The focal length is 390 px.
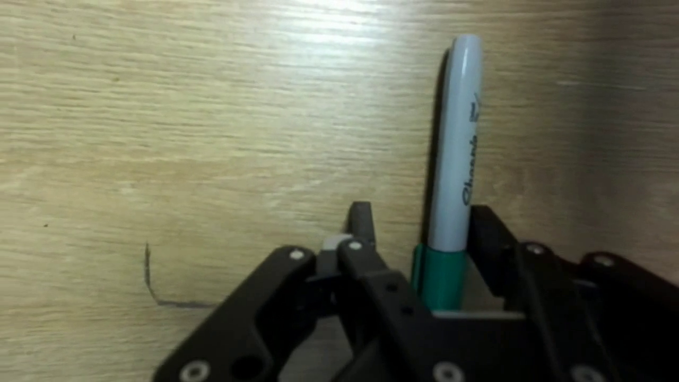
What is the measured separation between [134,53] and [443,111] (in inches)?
5.08

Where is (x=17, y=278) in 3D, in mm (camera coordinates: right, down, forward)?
(-141, 37, 169)

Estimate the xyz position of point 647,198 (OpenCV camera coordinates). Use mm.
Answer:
(146, 3, 187)

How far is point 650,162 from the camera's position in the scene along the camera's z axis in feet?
0.605

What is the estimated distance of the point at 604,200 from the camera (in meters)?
0.185

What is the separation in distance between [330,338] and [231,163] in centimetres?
9.3

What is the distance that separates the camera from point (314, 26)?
0.163 meters

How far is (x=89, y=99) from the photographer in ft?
0.525

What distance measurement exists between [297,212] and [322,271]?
0.192 feet

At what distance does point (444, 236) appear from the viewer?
0.165 m

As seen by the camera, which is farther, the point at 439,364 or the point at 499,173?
the point at 499,173

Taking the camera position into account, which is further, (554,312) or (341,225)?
(341,225)

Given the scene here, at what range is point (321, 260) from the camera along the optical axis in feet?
0.414

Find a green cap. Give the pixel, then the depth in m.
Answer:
(445, 278), 0.165 m

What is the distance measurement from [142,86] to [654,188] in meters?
0.237

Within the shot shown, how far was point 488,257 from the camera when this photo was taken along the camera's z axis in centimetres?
14.4

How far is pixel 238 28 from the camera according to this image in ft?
0.527

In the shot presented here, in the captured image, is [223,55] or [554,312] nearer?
[554,312]
